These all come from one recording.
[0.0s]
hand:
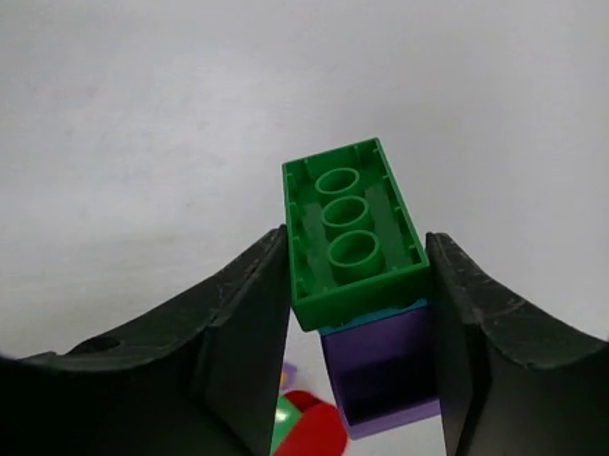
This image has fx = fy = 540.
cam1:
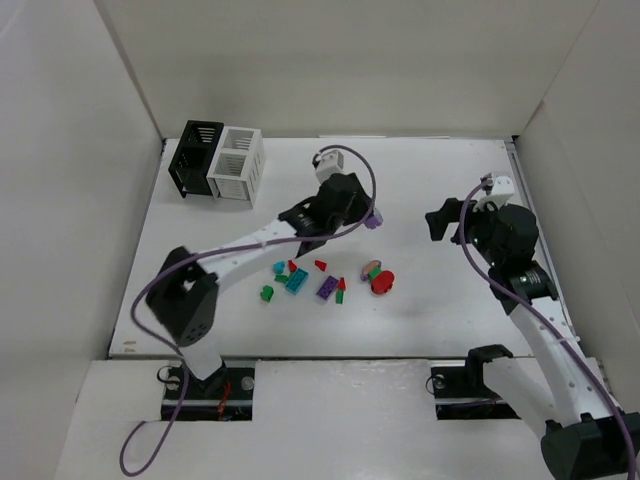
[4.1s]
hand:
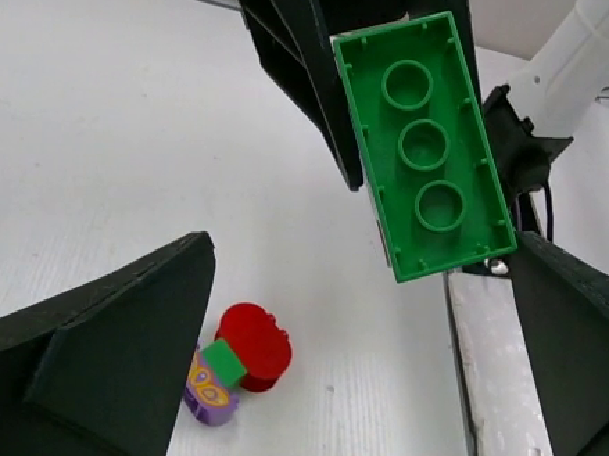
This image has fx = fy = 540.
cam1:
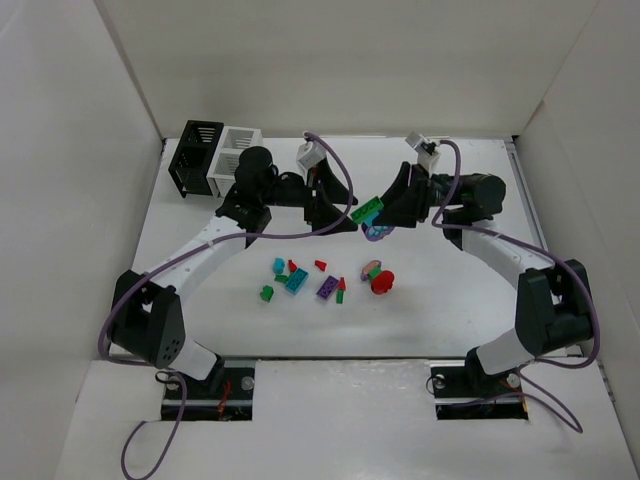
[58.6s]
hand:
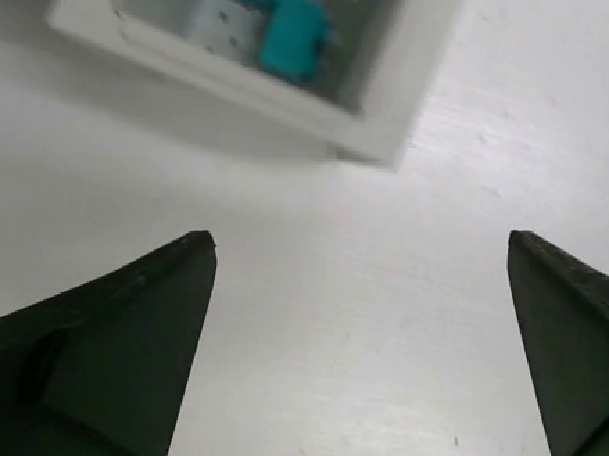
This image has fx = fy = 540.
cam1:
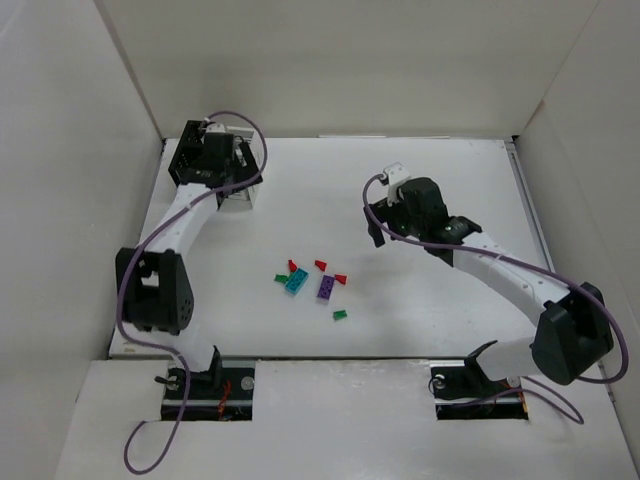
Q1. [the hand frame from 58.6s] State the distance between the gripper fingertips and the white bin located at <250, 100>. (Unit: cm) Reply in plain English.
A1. It measures 5.3 centimeters.

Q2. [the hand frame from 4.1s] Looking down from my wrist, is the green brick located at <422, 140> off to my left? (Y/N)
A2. N

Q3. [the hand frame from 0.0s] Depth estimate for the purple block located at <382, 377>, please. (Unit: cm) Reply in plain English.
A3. Estimated at 13.0 centimeters.

